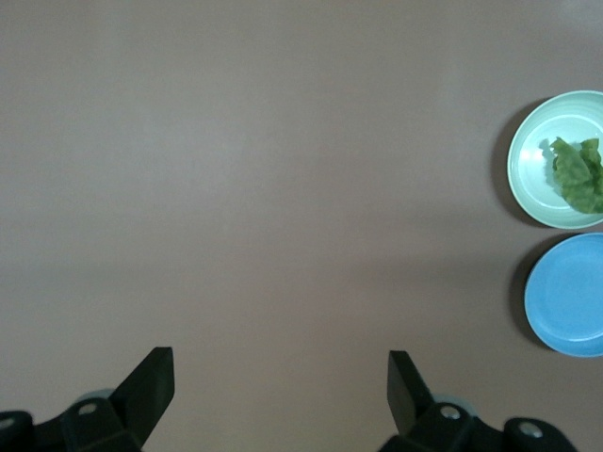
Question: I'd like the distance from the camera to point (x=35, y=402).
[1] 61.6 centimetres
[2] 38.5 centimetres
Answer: 1

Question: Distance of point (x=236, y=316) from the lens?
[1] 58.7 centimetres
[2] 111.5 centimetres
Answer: 1

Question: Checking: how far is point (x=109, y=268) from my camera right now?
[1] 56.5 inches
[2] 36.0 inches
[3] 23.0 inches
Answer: 3

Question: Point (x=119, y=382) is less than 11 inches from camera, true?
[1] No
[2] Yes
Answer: 1

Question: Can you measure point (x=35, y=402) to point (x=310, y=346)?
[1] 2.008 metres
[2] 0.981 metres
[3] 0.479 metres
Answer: 3

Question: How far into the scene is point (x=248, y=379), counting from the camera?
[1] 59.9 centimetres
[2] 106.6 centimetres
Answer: 1

